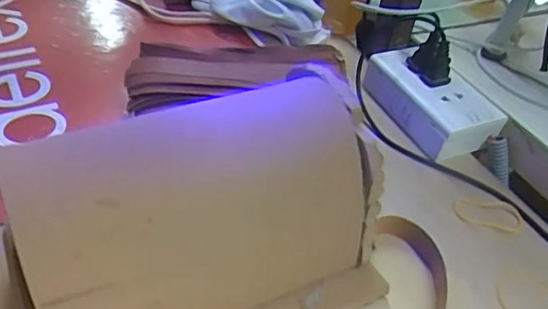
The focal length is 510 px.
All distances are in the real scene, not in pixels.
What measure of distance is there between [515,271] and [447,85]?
17.9 cm

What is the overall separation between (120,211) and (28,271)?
4.7 centimetres

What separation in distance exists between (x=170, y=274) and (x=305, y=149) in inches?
3.98

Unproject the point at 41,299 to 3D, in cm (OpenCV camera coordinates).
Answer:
(-10.7, 6.7, 23.5)

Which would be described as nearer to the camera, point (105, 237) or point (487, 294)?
point (105, 237)

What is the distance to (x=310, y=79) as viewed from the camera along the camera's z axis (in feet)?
1.05

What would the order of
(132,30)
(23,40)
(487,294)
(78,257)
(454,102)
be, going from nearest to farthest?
(78,257)
(487,294)
(454,102)
(23,40)
(132,30)

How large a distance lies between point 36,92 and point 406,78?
0.34m

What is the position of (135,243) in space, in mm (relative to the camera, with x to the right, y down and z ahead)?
(-68, 43, 248)

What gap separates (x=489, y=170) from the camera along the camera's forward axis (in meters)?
0.46

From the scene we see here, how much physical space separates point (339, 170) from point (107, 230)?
0.13 meters

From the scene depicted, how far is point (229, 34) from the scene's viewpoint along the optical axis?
56.2 centimetres

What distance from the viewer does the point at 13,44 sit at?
19.91 inches

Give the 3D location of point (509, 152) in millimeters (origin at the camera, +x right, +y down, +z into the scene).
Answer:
(208, -2, 449)

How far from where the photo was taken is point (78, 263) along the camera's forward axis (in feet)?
0.78

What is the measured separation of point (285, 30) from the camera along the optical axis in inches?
21.82

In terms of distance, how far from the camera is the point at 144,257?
252 mm

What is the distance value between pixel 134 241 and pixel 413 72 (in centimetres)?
32.7

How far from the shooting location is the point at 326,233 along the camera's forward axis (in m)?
0.31

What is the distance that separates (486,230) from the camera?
0.39 metres

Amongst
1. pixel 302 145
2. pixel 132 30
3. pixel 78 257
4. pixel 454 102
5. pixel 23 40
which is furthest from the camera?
pixel 132 30

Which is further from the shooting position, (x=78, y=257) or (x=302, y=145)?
(x=302, y=145)

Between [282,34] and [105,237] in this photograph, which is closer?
[105,237]
